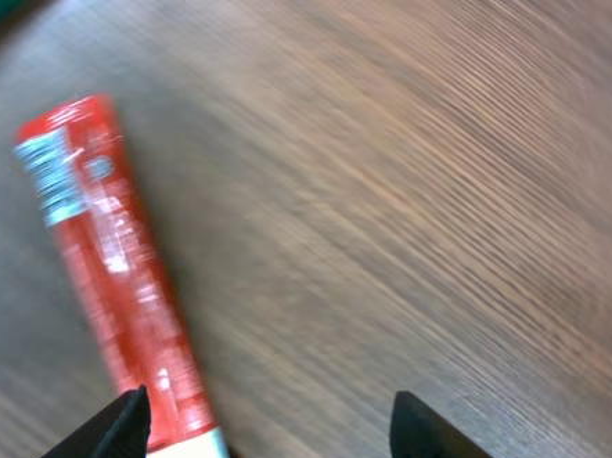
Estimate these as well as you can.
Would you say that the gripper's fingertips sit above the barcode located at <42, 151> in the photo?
Nope.
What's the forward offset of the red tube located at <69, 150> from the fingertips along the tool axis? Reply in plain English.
Along the tool axis, the red tube located at <69, 150> sits beyond the tool tip by 8.1cm.
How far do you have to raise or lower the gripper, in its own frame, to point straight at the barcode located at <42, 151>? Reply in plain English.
The up/down move of the end effector in its own frame that lines it up with the barcode located at <42, 151> is 3.8cm up.
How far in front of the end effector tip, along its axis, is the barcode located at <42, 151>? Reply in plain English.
The approach depth from the fingertips to the barcode located at <42, 151> is about 8.1cm.
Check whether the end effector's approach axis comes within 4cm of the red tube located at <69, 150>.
nope
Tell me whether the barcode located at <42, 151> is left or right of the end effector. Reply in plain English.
Aligning the TCP with the barcode located at <42, 151> requires a shift to the left.
